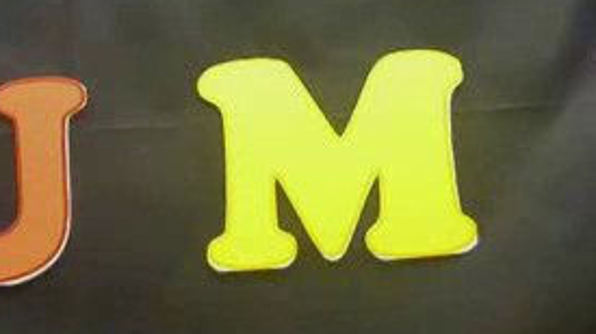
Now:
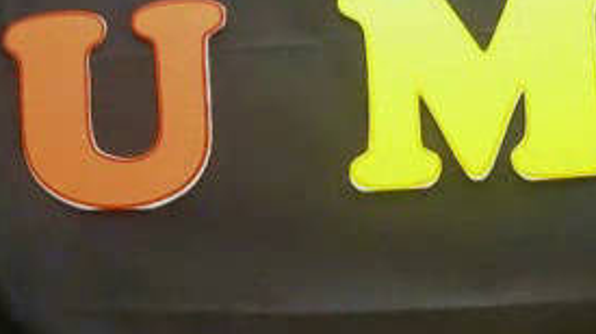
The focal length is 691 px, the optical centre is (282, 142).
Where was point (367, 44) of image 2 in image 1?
[225, 128]
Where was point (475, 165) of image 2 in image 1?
[330, 246]
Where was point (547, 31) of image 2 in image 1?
[401, 117]
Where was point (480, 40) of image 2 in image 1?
[335, 125]
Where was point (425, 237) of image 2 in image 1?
[282, 314]
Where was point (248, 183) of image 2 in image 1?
[106, 260]
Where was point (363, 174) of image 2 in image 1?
[220, 255]
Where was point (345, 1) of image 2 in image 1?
[205, 85]
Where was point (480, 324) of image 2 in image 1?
out of view
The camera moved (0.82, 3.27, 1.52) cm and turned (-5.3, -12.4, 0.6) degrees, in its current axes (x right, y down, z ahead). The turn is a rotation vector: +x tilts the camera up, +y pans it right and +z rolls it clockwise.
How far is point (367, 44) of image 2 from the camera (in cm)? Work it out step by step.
In image 1: (225, 128)
Lens distortion: too large to triangulate
Depth ≈ 80.0 cm
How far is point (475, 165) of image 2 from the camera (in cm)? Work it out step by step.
In image 1: (330, 246)
Lens distortion: too large to triangulate
Depth ≈ 78.5 cm
